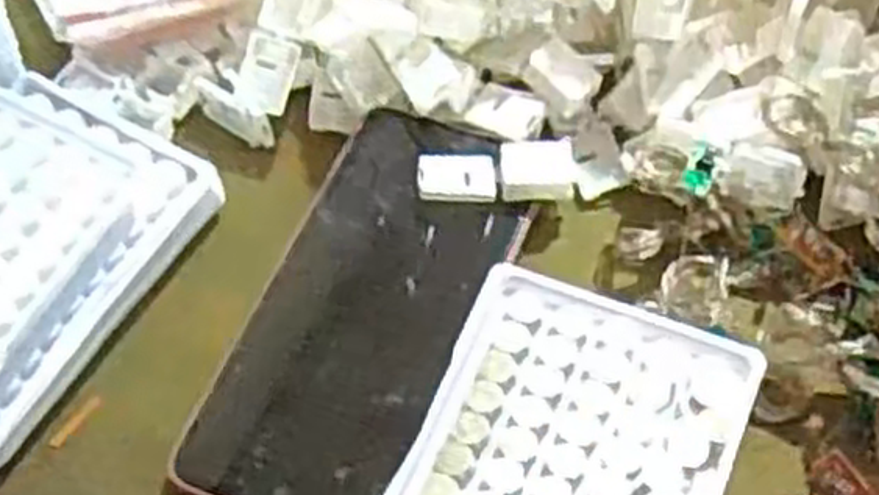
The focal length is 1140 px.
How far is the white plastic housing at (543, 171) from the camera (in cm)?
41.4
